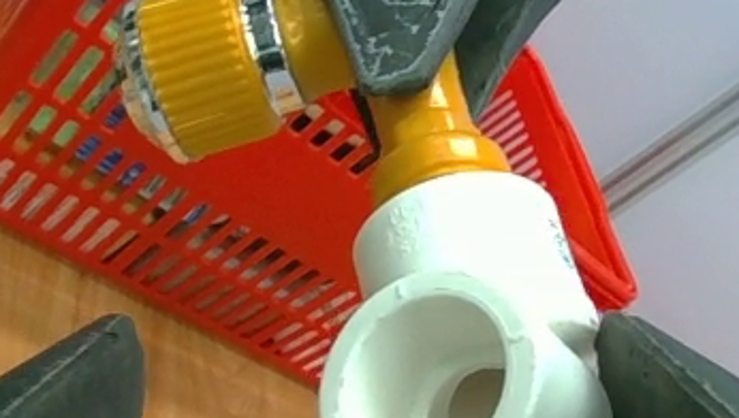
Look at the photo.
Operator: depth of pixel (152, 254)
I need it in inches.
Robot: 23.0 inches
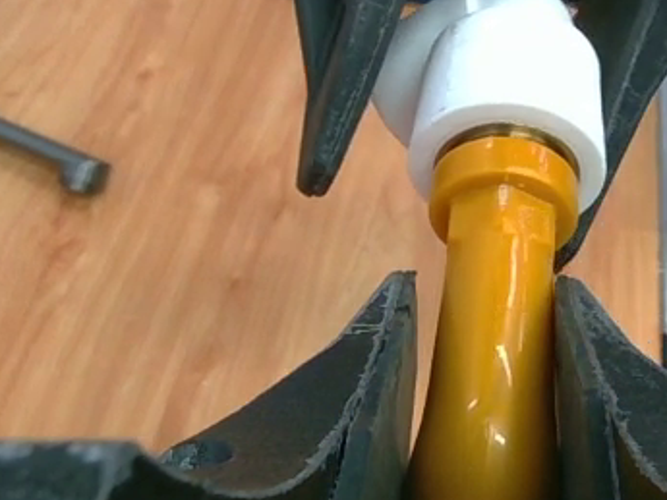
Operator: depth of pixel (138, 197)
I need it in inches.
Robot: 21.6 inches
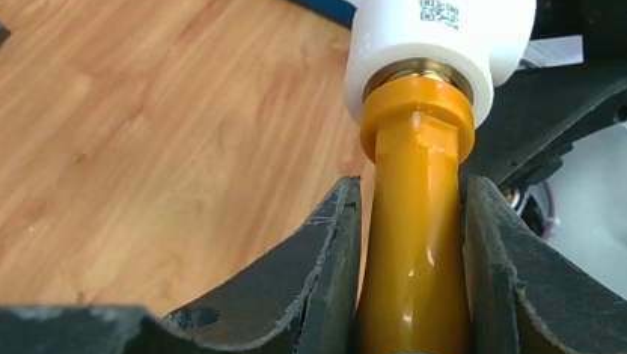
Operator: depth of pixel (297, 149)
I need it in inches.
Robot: 23.3 inches
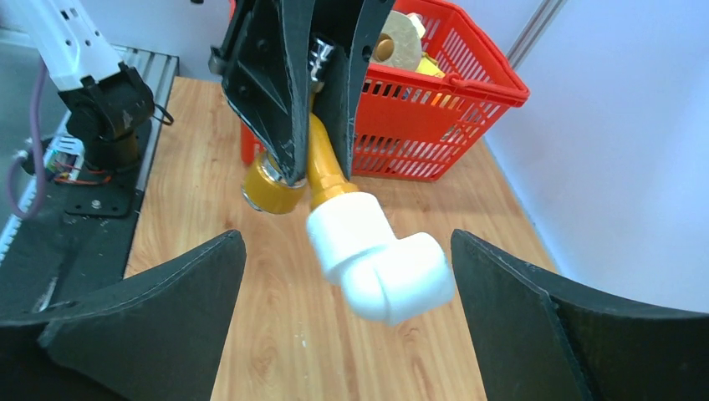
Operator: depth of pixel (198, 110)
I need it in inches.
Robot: 25.5 inches
